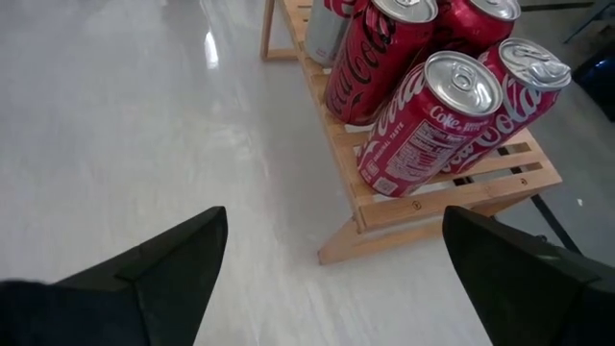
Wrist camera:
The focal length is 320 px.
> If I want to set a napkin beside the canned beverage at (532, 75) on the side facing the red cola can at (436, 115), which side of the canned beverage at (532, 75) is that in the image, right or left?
Left
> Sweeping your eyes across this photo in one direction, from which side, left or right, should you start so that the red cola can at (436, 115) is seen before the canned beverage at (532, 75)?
Left
